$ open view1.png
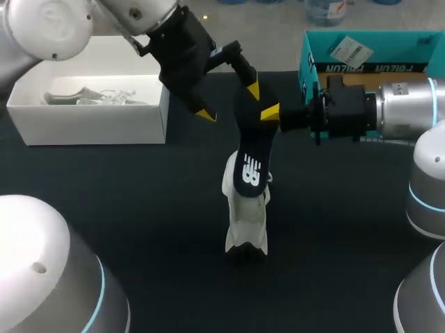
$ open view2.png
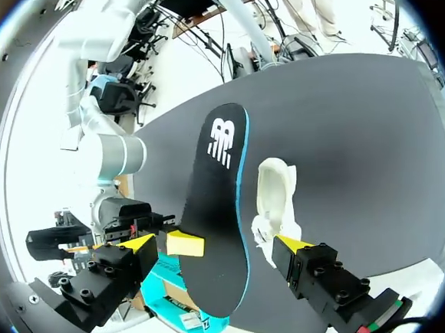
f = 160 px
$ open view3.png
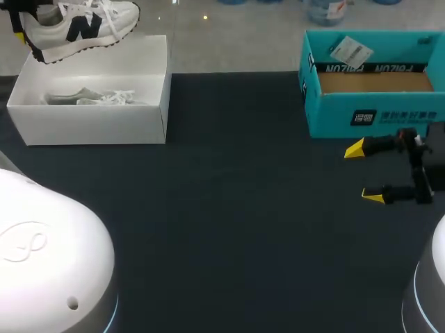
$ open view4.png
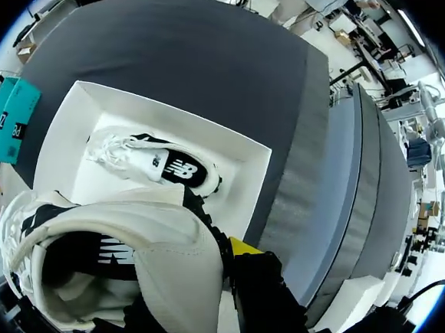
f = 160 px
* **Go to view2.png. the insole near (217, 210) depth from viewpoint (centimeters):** 16
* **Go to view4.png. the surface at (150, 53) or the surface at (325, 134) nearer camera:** surface at (150, 53)
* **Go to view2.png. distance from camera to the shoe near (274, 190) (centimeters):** 37
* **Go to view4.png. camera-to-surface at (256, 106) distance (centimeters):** 39
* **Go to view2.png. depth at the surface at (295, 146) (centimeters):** 40
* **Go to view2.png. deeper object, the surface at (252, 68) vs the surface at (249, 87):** surface at (252, 68)
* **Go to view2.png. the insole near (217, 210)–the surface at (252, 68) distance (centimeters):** 118
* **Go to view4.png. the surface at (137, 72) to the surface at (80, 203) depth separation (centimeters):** 6
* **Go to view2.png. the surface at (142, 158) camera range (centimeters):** 35
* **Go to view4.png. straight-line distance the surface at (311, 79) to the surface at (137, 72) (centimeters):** 56
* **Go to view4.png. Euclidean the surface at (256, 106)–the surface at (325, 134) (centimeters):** 25
